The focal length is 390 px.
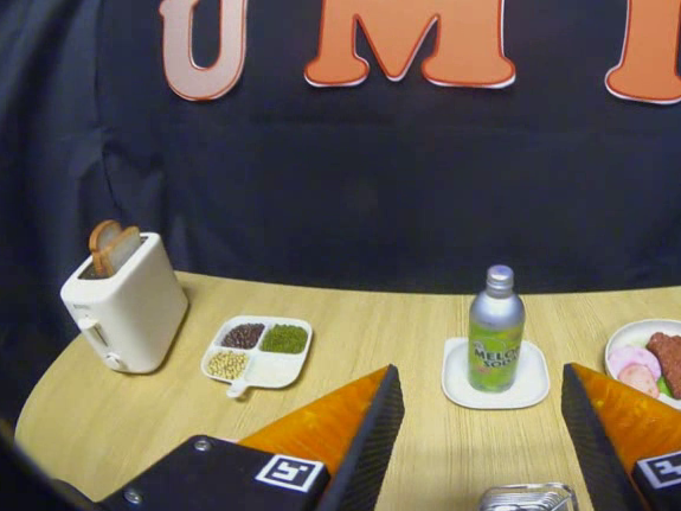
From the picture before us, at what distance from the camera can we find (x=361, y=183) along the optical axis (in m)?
0.695

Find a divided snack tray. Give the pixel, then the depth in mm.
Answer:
[258, 351], 563 mm

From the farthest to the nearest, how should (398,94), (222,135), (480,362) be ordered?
(222,135), (398,94), (480,362)

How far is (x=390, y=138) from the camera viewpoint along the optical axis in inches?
24.64

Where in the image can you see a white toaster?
(123, 301)

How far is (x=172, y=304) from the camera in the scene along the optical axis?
63.5cm

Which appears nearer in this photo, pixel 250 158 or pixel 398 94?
pixel 398 94

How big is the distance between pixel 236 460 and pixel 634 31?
70.0 cm

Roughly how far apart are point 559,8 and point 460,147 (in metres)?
0.314

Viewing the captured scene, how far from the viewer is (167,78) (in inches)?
29.12

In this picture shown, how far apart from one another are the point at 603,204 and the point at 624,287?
0.229 metres

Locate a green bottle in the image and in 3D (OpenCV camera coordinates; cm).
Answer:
(496, 332), at (15.4, 9.4, 36.9)

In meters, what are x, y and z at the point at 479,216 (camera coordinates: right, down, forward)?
(0.241, -0.078, 0.647)

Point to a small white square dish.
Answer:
(495, 398)

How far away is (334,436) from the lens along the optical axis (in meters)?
0.104

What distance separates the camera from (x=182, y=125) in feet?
2.585

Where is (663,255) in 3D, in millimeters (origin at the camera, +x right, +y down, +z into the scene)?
(621, 18, 569)

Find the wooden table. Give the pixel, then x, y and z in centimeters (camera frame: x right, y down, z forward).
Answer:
[425, 330], at (12.6, 13.4, 58.7)

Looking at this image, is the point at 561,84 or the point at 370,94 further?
the point at 370,94

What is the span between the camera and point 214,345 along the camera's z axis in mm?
581

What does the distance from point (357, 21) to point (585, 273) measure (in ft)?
2.222

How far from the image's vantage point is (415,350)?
54.9 centimetres
